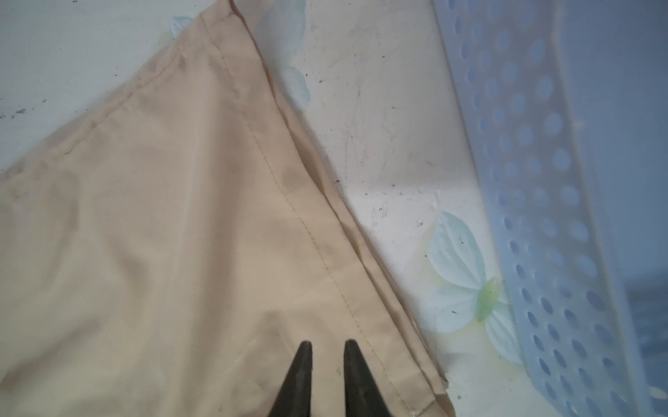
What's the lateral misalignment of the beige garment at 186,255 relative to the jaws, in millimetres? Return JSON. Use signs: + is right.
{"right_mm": -98}
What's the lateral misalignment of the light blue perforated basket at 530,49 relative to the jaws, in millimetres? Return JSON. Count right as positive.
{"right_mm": 85}
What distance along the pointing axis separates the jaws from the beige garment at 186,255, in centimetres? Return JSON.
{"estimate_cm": 7.7}
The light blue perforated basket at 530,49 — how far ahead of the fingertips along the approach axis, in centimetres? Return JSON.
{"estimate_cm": 5.4}
